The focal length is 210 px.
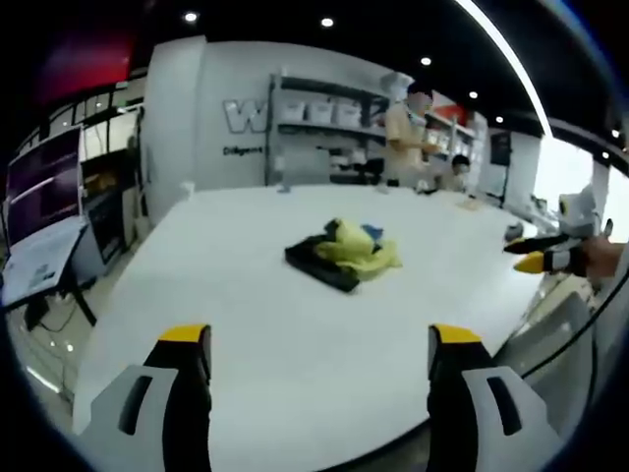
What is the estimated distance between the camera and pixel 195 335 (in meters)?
0.081

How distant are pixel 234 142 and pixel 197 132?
21.20 inches

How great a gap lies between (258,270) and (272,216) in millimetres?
328

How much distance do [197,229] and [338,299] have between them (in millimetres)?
487

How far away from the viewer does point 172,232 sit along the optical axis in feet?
1.789

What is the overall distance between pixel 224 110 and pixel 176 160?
88.8 cm

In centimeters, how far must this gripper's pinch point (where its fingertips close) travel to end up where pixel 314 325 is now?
19.5

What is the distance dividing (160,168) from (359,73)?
3154mm

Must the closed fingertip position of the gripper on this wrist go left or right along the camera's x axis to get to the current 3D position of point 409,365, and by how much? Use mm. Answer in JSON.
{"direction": "right", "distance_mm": 127}

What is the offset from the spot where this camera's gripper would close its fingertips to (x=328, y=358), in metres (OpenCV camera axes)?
(0.015, 0.113, 0.120)

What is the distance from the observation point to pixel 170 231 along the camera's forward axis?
54.8 centimetres

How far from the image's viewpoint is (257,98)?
2247 mm

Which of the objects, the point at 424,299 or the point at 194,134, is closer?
the point at 424,299

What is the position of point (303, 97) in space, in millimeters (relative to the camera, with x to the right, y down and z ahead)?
(-220, -1903, 2429)

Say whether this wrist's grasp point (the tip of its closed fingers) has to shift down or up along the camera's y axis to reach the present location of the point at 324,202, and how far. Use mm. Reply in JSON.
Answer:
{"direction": "up", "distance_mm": 203}

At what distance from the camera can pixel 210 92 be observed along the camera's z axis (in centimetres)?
195.2

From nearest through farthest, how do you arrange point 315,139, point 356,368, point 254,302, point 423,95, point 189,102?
point 356,368, point 254,302, point 423,95, point 189,102, point 315,139

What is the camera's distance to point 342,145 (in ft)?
9.670

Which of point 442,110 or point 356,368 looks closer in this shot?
point 356,368

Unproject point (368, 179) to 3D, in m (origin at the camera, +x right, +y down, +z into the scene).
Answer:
(0.625, -0.719, 2.557)

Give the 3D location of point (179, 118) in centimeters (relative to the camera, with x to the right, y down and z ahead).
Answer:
(-165.6, -138.8, 176.9)

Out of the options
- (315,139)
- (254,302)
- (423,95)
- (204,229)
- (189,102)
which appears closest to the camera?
(254,302)

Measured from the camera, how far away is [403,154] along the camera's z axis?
1.620 meters

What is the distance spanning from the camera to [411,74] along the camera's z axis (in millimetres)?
2639

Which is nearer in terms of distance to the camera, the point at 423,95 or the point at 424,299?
the point at 424,299

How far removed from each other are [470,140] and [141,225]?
5860 mm

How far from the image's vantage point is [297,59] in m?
2.158
